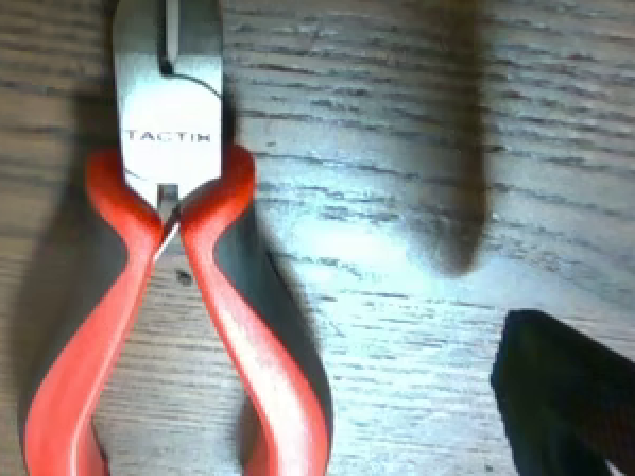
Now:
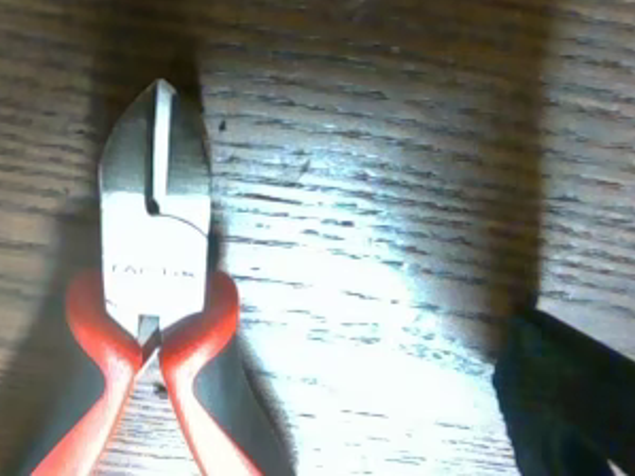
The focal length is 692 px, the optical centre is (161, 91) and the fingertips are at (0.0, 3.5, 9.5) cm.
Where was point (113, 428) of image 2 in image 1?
[136, 309]
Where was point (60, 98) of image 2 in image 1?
out of view
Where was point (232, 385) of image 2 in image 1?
[253, 256]
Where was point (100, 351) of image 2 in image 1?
[121, 220]
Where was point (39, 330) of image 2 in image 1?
[61, 219]
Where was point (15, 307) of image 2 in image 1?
[37, 195]
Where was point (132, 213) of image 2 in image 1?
[146, 75]
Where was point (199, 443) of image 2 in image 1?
[225, 319]
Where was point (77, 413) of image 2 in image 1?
[99, 293]
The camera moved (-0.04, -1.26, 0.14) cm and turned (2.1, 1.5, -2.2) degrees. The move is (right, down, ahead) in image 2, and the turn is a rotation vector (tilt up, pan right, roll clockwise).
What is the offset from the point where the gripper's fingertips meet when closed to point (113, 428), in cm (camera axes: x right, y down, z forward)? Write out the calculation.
Match in image 1: (136, 309)
Lens distortion: small
With the camera's turn undone = (136, 309) rotated by (-2.1, -1.5, 2.2) degrees = (108, 336)
Disparity in y = 336 - 428 = -92 px
Pixels from centre = 336 - 91 = 245 px
Depth = (focal length * move down - pixels from centre * move ahead) / disparity = (692 * (-1.26) - 245 * 0.14) / (-92) = (-871.92 - 34.3) / (-92) = -906.22 / (-92) = 9.9 cm
Right of the camera = (x - centre x) * depth / focal length = (113 - 161) * 9.9 / 692 = -0.7 cm
Down from the camera = (y - centre y) * depth / focal length = (428 - 91) * 9.9 / 692 = 4.8 cm
Offset = (right, down, depth) - fingertips = (-0.7, 4.8, 9.9) - (0.0, 3.5, 9.5) = (-0.7, 1.3, 0.4) cm
Would the fingertips close on that exact spot? maybe
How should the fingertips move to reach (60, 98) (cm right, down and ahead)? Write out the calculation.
Match in image 1: out of view, so can't triangulate
Estimated depth ≈ 8.2 cm
Right of the camera = (x - centre x) * depth / focal length = (60 - 161) * 8.2 / 692 = -1.2 cm
Down from the camera = (y - centre y) * depth / focal length = (98 - 91) * 8.2 / 692 = 0.1 cm
Offset = (right, down, depth) - fingertips = (-1.2, 0.1, 8.2) - (0.0, 3.5, 9.5) = (-1.2, -3.4, -1.3) cm
Would the fingertips close on that exact spot? no
